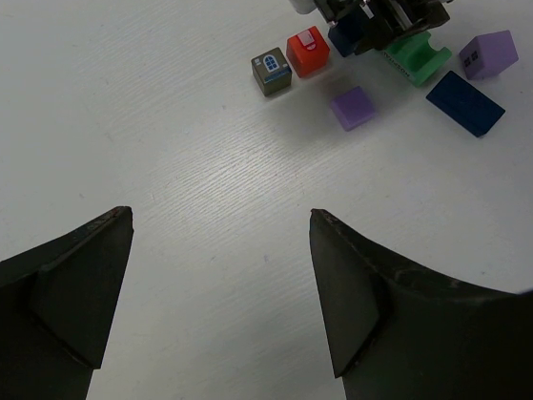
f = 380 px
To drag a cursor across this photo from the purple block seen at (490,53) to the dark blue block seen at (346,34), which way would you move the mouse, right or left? left
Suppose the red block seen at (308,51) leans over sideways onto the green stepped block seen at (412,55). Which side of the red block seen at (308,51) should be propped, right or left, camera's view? right
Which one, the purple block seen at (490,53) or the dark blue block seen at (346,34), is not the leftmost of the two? the purple block
